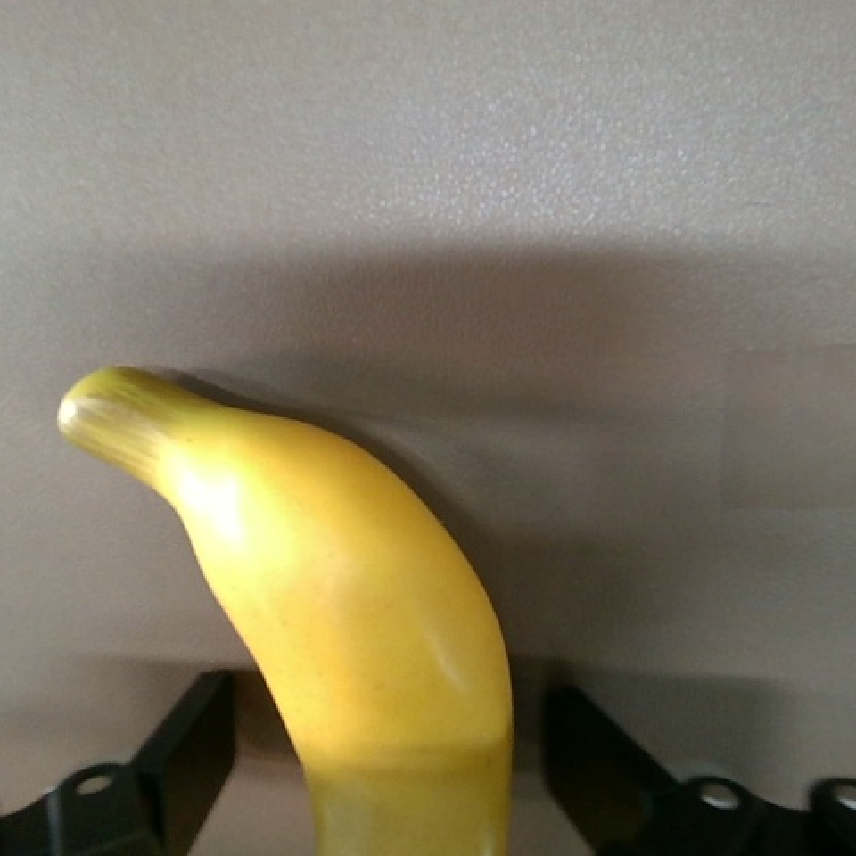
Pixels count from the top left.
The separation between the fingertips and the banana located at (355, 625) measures 2.7 inches.
